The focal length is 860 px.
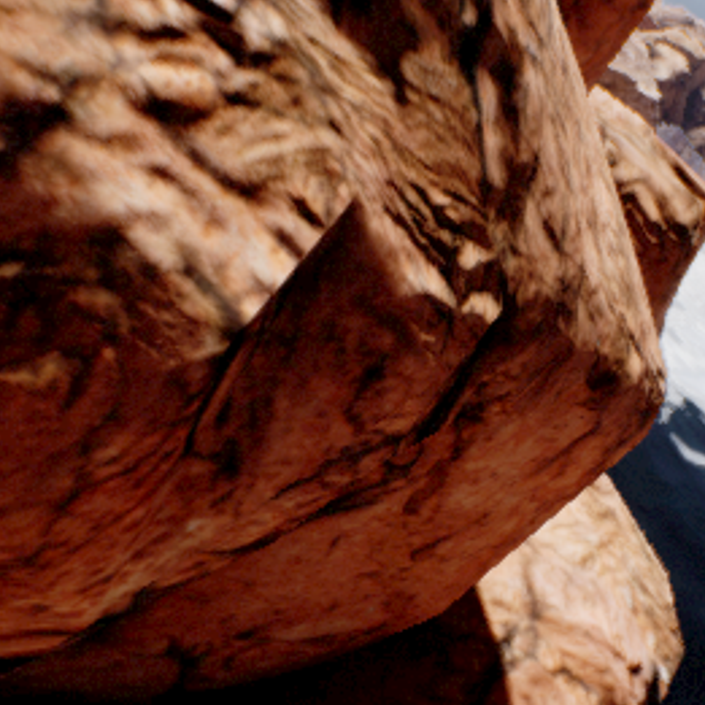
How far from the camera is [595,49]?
671 inches

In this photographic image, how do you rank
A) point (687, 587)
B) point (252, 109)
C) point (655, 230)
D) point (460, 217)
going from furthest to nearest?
point (687, 587), point (655, 230), point (460, 217), point (252, 109)

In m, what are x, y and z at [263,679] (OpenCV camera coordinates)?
(-1.56, 6.09, 16.05)

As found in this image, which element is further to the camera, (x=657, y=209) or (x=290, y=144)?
(x=657, y=209)

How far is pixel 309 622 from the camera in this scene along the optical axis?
45.7 feet

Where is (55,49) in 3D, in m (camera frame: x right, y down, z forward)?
(-1.63, -1.70, 5.43)

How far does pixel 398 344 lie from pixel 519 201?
2.92 metres

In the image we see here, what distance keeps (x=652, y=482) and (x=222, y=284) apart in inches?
2237

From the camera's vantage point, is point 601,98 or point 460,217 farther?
point 601,98

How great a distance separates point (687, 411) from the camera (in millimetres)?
68153

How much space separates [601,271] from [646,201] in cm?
2238

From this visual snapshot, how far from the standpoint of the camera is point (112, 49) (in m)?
5.70

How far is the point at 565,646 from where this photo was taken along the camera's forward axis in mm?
18318

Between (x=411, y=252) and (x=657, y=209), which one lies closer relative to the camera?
(x=411, y=252)

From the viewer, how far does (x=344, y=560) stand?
1263 cm

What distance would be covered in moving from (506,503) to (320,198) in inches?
330

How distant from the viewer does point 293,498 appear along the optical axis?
871 centimetres

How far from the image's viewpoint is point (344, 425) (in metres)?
7.79

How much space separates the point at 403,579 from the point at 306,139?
9.09 metres

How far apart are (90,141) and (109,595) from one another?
3.53 m

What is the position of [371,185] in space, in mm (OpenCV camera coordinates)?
(209, -1360, 7335)

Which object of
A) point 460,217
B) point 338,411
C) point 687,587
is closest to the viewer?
point 338,411

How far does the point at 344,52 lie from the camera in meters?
7.64
